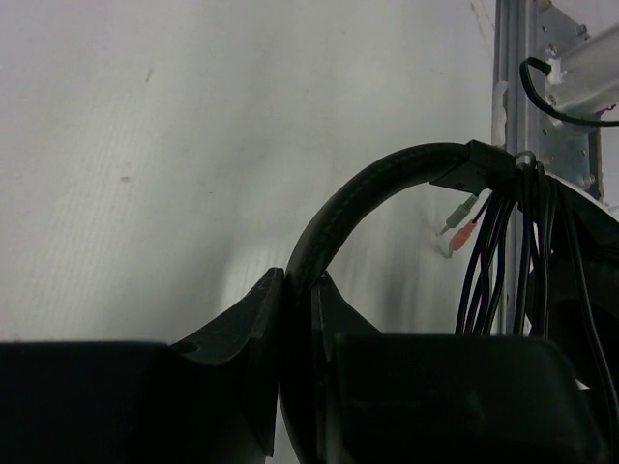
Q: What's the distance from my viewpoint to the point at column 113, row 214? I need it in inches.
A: 7.4 inches
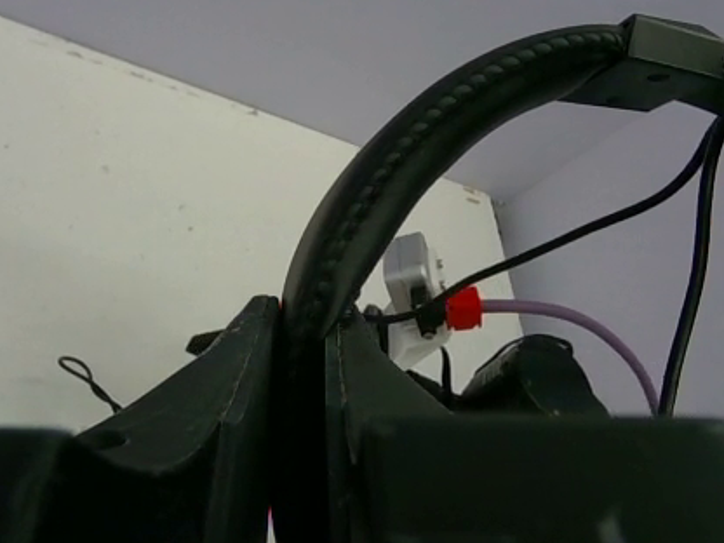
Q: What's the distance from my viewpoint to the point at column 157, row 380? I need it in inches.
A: 25.0 inches
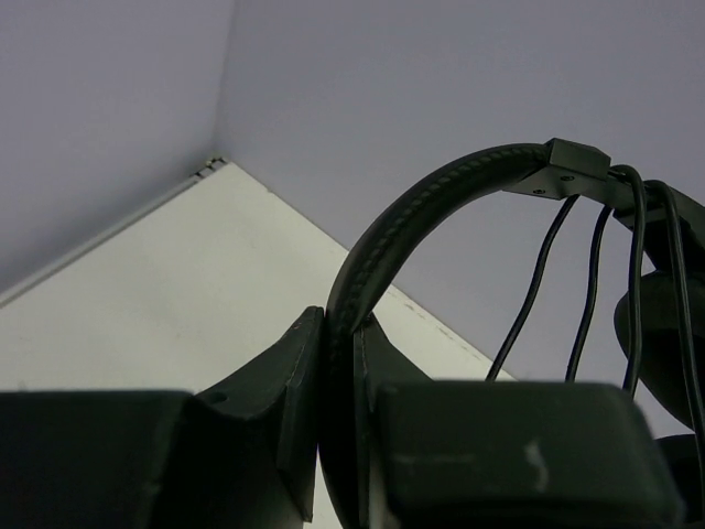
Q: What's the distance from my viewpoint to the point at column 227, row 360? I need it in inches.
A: 23.0 inches
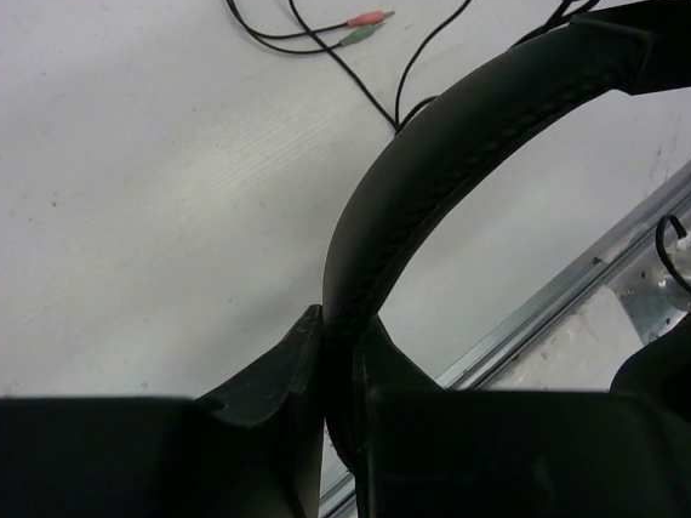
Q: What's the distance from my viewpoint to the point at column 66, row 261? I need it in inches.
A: 13.0 inches
